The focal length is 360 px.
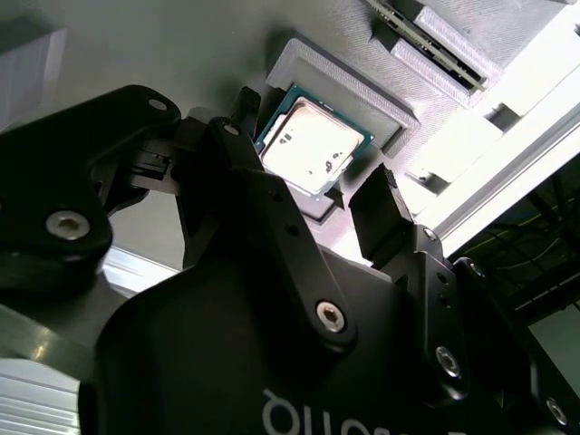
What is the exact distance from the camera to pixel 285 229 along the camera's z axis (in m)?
0.085

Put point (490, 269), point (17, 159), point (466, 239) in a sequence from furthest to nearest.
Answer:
point (490, 269) > point (466, 239) > point (17, 159)

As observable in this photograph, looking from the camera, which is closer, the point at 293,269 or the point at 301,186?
the point at 293,269

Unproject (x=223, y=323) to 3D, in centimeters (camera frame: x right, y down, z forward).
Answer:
(-1.2, 2.0, 6.6)

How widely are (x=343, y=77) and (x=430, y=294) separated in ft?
0.254

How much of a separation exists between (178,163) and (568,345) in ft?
4.305

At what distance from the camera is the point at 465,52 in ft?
0.346

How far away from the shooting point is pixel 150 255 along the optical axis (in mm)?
194

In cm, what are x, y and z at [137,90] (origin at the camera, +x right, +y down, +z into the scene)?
(-4.4, -3.7, 10.4)

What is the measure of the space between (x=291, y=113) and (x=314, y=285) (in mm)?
77

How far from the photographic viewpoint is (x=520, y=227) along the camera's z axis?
941 mm

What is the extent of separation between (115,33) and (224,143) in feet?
0.207

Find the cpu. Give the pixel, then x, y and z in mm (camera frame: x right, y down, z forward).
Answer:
(314, 144), at (10, -27, 138)

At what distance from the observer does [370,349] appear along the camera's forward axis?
0.252ft

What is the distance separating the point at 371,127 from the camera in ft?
0.448

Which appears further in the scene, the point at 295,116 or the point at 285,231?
the point at 295,116

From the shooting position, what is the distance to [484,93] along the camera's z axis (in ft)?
0.372

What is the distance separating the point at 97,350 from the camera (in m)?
0.059
